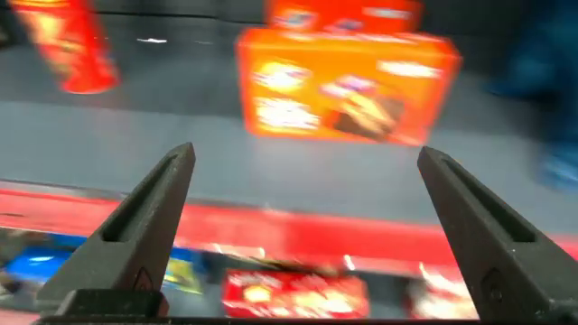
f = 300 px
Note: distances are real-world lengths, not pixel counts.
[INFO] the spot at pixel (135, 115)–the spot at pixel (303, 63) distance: 21.8 centimeters.
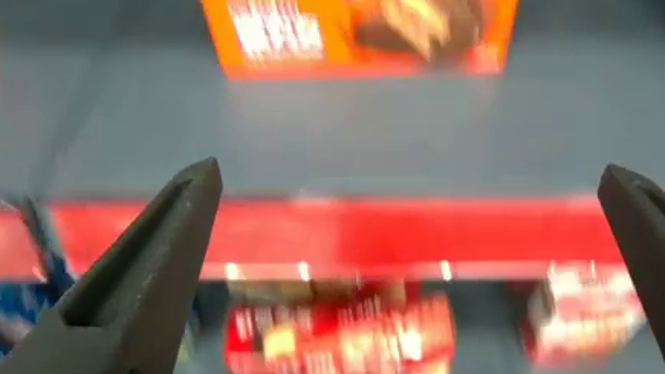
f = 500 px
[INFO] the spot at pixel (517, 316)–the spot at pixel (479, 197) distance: 42.2 centimeters.
